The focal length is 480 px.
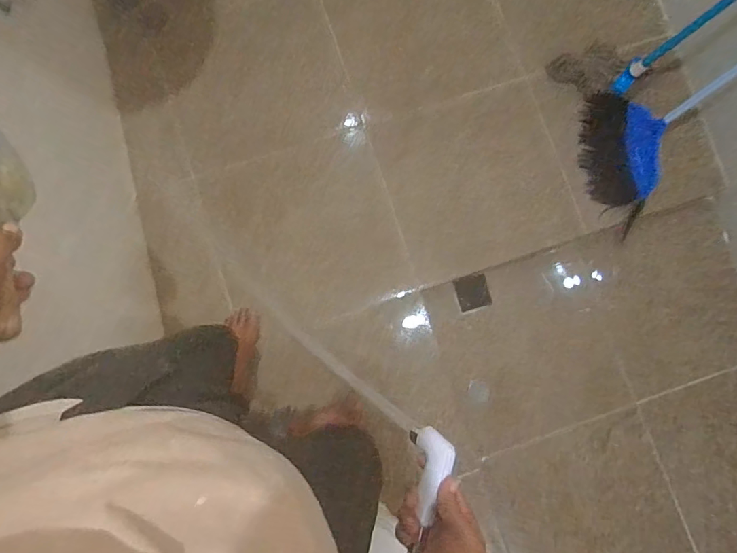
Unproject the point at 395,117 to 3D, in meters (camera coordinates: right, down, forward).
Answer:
(0.083, -0.476, 1.438)

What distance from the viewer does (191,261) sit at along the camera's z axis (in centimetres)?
134.7

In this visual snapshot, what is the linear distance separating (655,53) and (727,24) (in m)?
0.186

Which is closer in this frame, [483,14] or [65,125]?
[65,125]

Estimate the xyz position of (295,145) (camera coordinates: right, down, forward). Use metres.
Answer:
(-0.198, -0.362, 1.353)

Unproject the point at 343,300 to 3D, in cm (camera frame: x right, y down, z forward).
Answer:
(-6.5, 6.4, 130.2)

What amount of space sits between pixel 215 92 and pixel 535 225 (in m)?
0.976

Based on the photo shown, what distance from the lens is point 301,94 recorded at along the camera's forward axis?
1.368m

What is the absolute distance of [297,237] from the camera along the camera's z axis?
130.8cm

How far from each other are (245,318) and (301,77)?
0.686 meters

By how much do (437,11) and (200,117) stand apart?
78.6 cm

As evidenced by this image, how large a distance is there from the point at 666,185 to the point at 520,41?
24.59 inches

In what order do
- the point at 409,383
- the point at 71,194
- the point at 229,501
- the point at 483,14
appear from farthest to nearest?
the point at 483,14 > the point at 409,383 > the point at 71,194 > the point at 229,501

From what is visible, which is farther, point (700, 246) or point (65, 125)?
point (700, 246)

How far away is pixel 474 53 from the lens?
144.8 cm

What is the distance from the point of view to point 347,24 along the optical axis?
58.04 inches

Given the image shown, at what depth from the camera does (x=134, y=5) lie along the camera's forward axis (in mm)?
1462

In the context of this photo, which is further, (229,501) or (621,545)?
(621,545)

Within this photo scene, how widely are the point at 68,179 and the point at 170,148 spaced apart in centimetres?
35.8

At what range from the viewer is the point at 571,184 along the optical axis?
1.296m

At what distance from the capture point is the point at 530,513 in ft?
4.274

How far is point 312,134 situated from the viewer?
1.358m

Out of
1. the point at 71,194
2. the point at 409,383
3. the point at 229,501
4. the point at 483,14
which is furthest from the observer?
the point at 483,14
